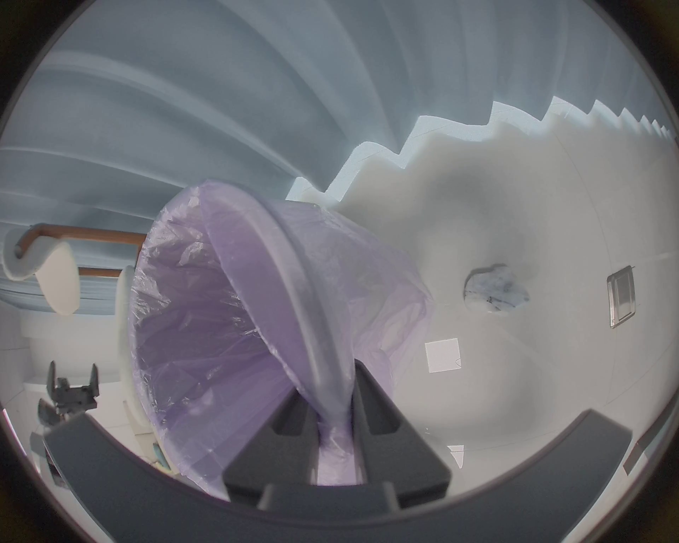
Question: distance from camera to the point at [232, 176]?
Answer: 39.0cm, roughly.

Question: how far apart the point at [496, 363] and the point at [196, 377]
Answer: Somewhere around 49.4cm.

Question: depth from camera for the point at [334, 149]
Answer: It's 40.4cm away.

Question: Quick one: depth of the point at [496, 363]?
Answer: Roughly 27.2cm from the viewpoint.

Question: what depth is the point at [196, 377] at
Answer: About 14.5cm from the camera.

